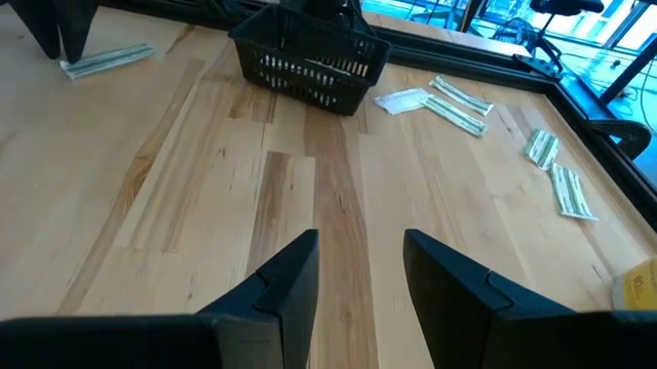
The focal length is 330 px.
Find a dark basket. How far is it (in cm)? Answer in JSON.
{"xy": [306, 42], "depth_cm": 42.4}
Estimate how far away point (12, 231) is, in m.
0.209
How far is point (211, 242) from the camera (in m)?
0.233
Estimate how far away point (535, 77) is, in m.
0.515
